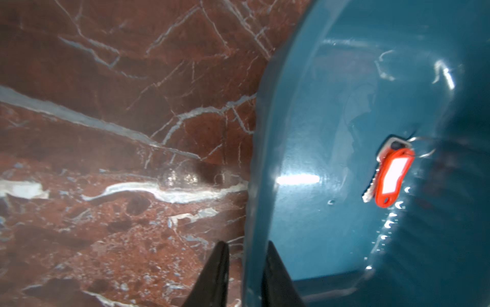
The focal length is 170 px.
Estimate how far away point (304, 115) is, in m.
0.109
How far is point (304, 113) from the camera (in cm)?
10.9
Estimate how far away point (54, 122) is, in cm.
9.1
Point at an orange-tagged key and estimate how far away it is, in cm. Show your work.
Position in the image: (395, 165)
Edges: (378, 205), (403, 148)
Size in pixels = sqrt((403 - 378)^2 + (205 - 148)^2) = 62 px
Actual size ≈ 4.8 cm
Distance from the camera = focal length * actual size / size in pixels = 170 * 4.8 / 62 = 13.2 cm
